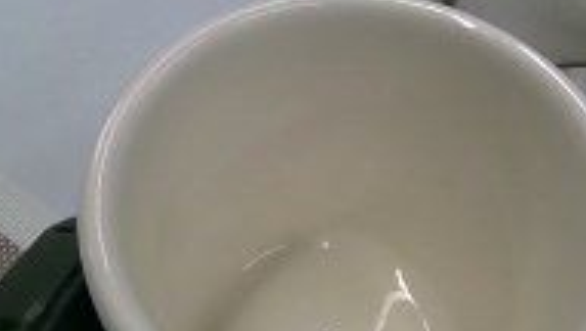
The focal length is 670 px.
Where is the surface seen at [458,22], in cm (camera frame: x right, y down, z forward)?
(2.2, -1.9, 9.1)

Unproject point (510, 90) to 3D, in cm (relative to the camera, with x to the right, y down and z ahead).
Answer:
(2.9, -1.0, 9.0)

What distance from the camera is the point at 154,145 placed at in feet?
0.28

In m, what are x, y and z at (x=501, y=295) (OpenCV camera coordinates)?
(0.031, 0.019, 0.097)

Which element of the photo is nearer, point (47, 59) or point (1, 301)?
point (1, 301)

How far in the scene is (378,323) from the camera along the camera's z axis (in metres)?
0.12

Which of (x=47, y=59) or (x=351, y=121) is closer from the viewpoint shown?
(x=351, y=121)

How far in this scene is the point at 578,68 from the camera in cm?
22.1

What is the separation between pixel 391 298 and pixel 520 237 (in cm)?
3.1

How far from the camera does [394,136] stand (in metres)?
0.10

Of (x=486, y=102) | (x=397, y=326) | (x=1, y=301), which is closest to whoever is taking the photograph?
(x=1, y=301)

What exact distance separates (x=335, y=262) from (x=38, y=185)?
124 mm

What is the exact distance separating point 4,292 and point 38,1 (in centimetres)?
20.4

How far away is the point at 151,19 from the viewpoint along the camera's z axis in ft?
0.84

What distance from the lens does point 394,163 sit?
108mm

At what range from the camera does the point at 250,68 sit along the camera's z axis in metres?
0.09

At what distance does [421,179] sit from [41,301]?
6.2 cm

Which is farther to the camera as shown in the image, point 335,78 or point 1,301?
point 335,78

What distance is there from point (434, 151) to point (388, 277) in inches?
1.16

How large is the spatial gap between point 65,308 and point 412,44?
0.06m

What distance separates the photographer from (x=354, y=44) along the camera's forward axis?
0.314ft

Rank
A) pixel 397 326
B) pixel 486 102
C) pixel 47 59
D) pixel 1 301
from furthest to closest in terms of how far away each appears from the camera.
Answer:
1. pixel 47 59
2. pixel 397 326
3. pixel 486 102
4. pixel 1 301

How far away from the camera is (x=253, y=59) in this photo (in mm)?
93
